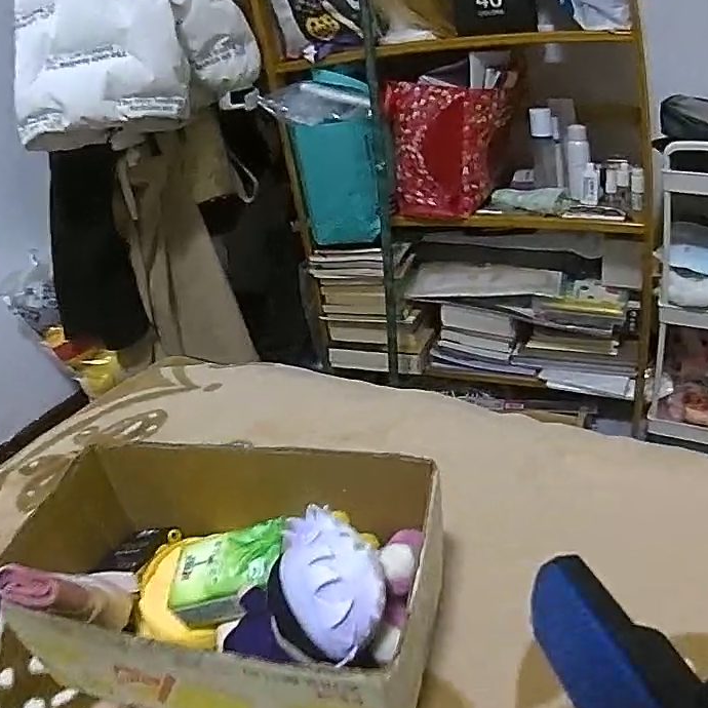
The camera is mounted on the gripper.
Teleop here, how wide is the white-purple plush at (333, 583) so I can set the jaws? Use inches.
~2 in
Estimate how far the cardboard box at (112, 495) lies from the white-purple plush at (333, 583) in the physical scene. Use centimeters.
~24 cm
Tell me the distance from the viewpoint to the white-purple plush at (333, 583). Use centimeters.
~27 cm
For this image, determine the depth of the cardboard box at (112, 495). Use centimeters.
~46 cm
